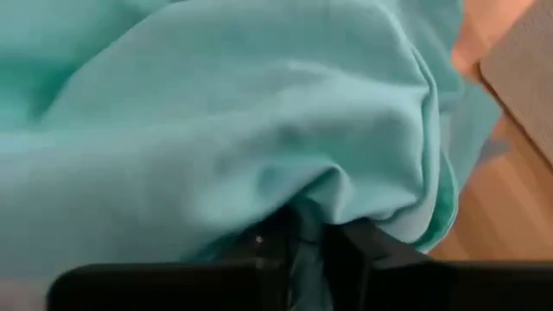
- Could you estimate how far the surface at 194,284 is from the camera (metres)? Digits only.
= 0.036
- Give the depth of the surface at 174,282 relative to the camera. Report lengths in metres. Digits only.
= 0.036
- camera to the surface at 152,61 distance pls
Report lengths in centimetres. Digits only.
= 11.6
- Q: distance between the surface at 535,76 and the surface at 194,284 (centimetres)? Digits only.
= 32.1
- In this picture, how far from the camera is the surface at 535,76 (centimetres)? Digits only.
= 24.1
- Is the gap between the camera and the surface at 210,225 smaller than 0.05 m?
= No
